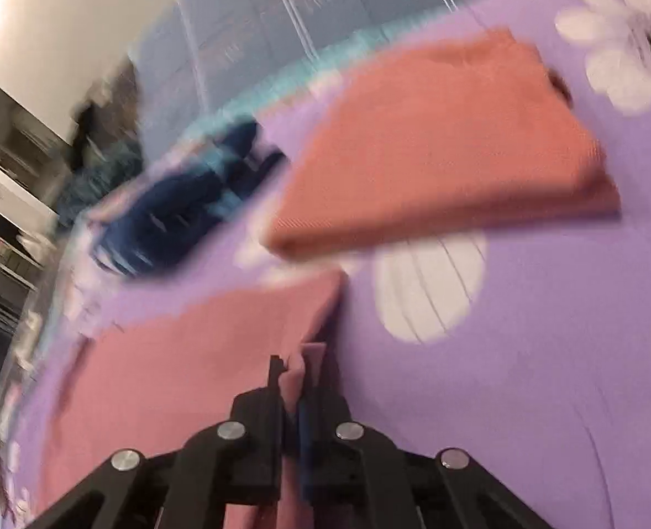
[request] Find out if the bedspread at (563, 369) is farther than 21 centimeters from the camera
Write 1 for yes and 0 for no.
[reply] 0
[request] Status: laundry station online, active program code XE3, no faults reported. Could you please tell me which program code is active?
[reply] The active program code is XE3.
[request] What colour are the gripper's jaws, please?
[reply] Black
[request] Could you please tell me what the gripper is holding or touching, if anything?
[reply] The gripper is gripping a piece of pink fabric.
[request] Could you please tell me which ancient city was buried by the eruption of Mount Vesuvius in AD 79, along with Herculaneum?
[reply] Pompeii
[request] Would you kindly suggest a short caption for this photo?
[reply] Robot gripper handling laundry on a bed
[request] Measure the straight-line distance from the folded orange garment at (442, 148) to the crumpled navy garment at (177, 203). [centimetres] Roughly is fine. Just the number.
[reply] 25
